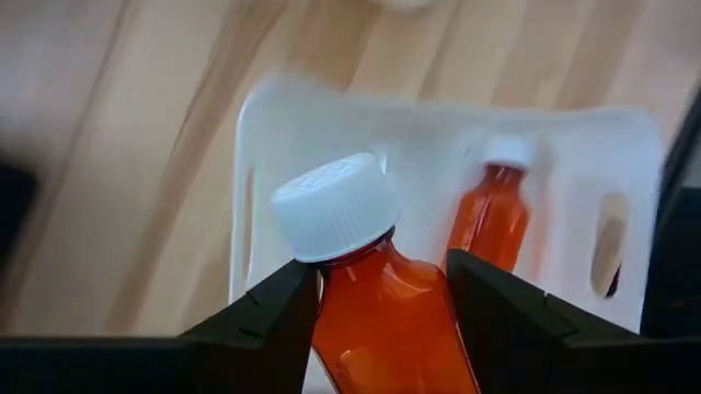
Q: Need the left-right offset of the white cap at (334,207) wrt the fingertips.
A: Should be 1.5 cm to the left.
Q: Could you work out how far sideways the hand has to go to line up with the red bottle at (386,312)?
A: Something like 0.2 cm to the left.
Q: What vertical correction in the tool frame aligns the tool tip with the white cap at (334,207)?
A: That's 2.4 cm up, gripper frame.
